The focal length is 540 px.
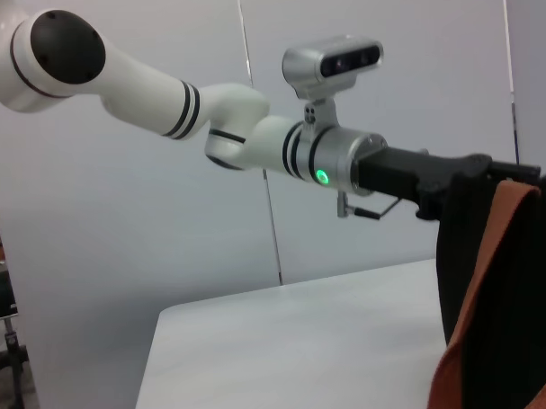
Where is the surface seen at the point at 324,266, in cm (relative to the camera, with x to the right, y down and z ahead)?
(8.1, 9.8, 85.7)

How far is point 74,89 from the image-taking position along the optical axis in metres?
0.435

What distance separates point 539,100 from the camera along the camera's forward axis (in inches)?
31.19

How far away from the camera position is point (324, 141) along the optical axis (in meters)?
0.476

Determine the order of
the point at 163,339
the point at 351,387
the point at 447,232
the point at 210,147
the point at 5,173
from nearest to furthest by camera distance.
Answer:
the point at 447,232 < the point at 351,387 < the point at 210,147 < the point at 163,339 < the point at 5,173

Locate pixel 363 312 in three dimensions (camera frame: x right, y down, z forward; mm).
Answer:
(113, 135, 678)

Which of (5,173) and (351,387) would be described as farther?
(5,173)

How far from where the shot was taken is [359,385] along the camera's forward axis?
19.67 inches

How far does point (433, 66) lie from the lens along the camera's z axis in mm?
832

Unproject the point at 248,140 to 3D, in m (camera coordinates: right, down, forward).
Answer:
(-0.024, -0.063, 0.539)

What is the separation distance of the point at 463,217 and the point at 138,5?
0.601 metres

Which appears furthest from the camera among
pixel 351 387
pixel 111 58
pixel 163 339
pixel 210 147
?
pixel 163 339

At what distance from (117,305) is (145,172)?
0.674ft

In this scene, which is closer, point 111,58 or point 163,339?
point 111,58

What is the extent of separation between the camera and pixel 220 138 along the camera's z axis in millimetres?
551

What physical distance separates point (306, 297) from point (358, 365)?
23.3 cm

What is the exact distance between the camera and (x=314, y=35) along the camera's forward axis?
804 millimetres

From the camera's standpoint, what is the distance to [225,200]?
0.821 meters

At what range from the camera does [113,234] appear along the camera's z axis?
2.648 ft

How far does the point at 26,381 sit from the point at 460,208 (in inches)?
98.42

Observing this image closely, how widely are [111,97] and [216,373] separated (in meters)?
0.294

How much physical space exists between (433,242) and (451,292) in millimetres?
541

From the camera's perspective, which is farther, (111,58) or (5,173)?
(5,173)
